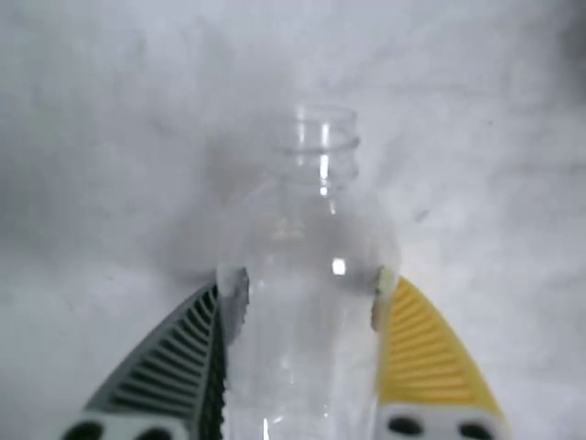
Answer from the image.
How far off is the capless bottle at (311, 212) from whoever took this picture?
The depth of the capless bottle at (311, 212) is 13.2 cm.
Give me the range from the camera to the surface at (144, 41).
The scene depth at the surface at (144, 41) is 10.2 cm.
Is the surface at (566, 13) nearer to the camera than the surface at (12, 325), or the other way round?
Of the two, the surface at (12, 325) and the surface at (566, 13), the one nearest the camera is the surface at (566, 13).
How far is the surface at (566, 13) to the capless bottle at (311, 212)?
The Euclidean distance from the surface at (566, 13) to the capless bottle at (311, 212) measures 8.4 cm.
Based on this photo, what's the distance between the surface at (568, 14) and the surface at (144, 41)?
The estimated distance from the surface at (144, 41) to the surface at (568, 14) is 10.4 cm.
